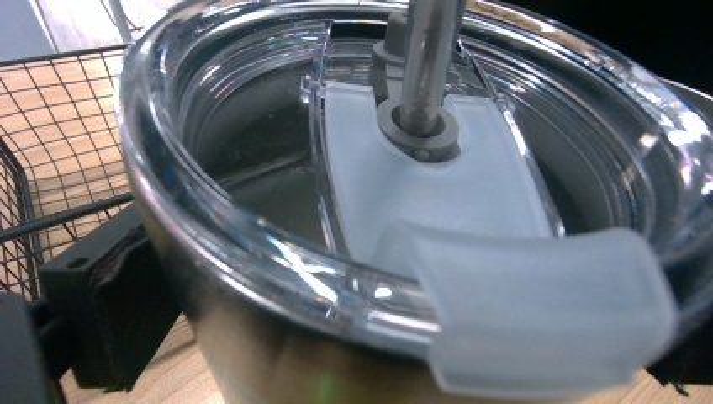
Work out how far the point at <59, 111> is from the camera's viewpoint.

The depth is 30.3 centimetres.

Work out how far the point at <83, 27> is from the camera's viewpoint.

The depth is 176.7 centimetres.

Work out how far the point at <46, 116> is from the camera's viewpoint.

The depth is 29.6 centimetres.

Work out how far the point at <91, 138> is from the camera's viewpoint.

The depth is 28.4 centimetres.

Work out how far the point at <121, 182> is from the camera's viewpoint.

The depth is 25.5 centimetres.

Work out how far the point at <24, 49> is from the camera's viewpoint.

The depth is 134.3 centimetres.

